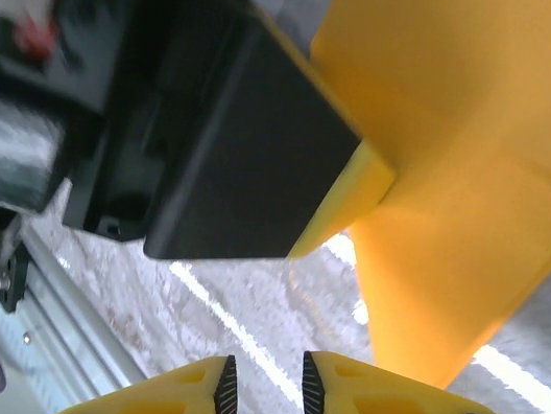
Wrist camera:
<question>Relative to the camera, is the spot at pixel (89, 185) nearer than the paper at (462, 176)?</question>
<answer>Yes.</answer>
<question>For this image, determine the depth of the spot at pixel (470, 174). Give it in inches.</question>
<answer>About 4.5 in.</answer>
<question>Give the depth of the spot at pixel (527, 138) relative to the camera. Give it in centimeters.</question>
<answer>About 10.4 cm.</answer>
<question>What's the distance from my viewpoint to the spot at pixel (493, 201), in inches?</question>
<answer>About 4.3 in.</answer>
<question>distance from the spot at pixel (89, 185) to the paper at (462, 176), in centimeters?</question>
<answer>About 9.7 cm.</answer>
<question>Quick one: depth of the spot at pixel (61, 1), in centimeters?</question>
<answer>About 5.2 cm.</answer>
